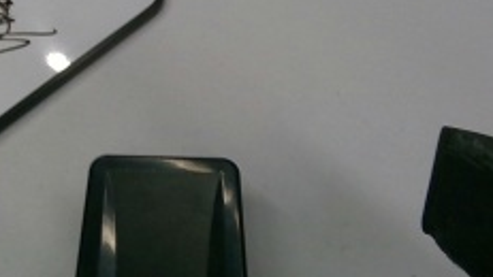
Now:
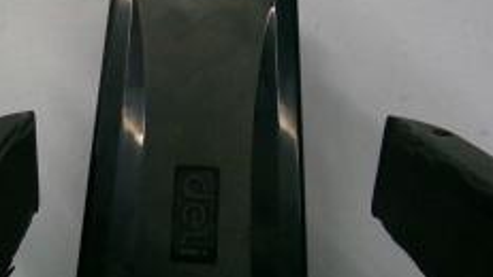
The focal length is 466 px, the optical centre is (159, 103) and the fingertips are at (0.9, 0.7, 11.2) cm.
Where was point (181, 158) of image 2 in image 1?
out of view
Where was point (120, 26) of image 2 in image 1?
[96, 200]
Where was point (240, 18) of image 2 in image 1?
[192, 191]
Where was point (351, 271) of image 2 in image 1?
out of view
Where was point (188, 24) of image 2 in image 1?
[151, 198]
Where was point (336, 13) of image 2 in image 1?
[279, 174]
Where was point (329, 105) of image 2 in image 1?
[278, 256]
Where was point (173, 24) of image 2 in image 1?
[139, 198]
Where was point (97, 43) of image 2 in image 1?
[78, 208]
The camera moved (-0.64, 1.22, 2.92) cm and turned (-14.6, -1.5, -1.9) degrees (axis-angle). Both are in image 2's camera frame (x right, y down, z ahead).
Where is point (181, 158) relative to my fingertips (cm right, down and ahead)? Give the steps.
In image 1: out of view, so can't triangulate
Depth by eye ≈ 10.7 cm
Right of the camera = (x − centre x) × depth ÷ focal length = (181 − 159) × 10.7 ÷ 466 = 0.5 cm
Down from the camera = (y − centre y) × depth ÷ focal length = (158 − 103) × 10.7 ÷ 466 = 1.3 cm
From the fingertips = (right, down, depth) − fingertips = (0.5, 1.3, 10.7) − (0.9, 0.7, 11.2) = (-0.4, 0.6, -0.5) cm
Between the fingers? yes
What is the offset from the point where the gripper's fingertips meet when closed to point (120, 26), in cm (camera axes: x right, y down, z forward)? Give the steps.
In image 1: (96, 200)
Lens distortion: small
Without the rotation = (96, 200) rotated by (14.6, 1.5, 1.9) degrees = (108, 78)
Disparity in y = 78 − 26 = 52 px
Pixels from centre = 78 − 103 = -25 px
Depth = (focal length × move down − pixels from centre × move ahead) ÷ disparity = (466 × 1.22 − (-25) × 2.92) ÷ 52 = (568.52 − (-73)) ÷ 52 = 641.52 ÷ 52 = 12.3 cm
Right of the camera = (x − centre x) × depth ÷ focal length = (120 − 159) × 12.3 ÷ 466 = -1.0 cm
Down from the camera = (y − centre y) × depth ÷ focal length = (26 − 103) × 12.3 ÷ 466 = -2.0 cm
From the fingertips = (right, down, depth) − fingertips = (-1.0, -2.0, 12.3) − (0.9, 0.7, 11.2) = (-1.9, -2.7, 1.1) cm
Between the fingers? no
